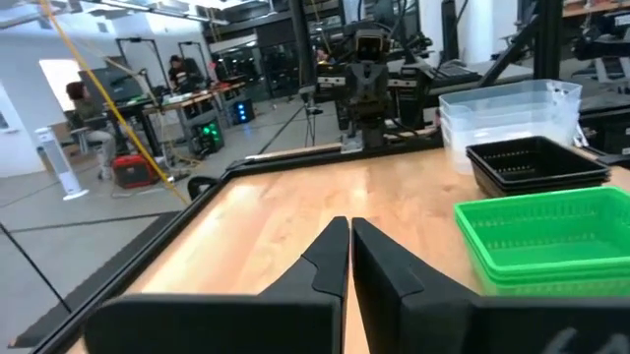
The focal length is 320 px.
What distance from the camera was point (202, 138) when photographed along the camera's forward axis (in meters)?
4.29

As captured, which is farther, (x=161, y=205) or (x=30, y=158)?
(x=30, y=158)

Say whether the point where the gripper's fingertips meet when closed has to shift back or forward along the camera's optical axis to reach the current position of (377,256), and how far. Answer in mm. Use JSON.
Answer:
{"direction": "back", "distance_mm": 34}

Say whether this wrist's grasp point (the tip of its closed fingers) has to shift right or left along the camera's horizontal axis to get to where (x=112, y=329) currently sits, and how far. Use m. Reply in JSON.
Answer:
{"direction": "left", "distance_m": 0.033}

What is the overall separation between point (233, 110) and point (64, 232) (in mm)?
2678

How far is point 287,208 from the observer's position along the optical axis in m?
0.58

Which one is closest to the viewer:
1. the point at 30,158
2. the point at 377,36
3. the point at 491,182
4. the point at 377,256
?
the point at 377,256

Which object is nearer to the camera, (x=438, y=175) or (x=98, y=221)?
(x=438, y=175)

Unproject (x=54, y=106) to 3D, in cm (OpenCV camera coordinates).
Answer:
(-376.7, -105.6, 451.4)

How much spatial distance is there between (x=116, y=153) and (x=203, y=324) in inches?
177.17

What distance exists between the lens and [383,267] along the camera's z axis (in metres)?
0.07

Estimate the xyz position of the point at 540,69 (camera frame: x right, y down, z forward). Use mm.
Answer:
(439, -219, 620)

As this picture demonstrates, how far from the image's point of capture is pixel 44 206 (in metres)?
3.83

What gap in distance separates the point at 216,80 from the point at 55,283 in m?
3.45

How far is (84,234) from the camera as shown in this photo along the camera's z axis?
282.3 centimetres

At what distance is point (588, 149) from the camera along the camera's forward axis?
56.2 centimetres

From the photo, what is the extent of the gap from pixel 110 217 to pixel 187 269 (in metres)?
3.18

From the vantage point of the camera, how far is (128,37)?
14.122ft

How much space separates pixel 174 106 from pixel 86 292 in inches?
98.67

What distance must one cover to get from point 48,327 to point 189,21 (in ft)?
14.37

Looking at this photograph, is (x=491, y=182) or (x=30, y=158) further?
(x=30, y=158)

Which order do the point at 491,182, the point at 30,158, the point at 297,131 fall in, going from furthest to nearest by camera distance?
the point at 30,158, the point at 297,131, the point at 491,182

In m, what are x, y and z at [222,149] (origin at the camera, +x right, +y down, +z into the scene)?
(-1.231, -0.395, 4.142)

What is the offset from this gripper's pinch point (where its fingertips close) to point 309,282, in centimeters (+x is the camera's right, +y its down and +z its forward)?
(-1.2, 0.1, -4.7)

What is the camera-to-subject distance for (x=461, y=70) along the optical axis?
3.578 ft

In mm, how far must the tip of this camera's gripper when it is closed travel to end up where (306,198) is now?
499

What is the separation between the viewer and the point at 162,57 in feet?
15.42
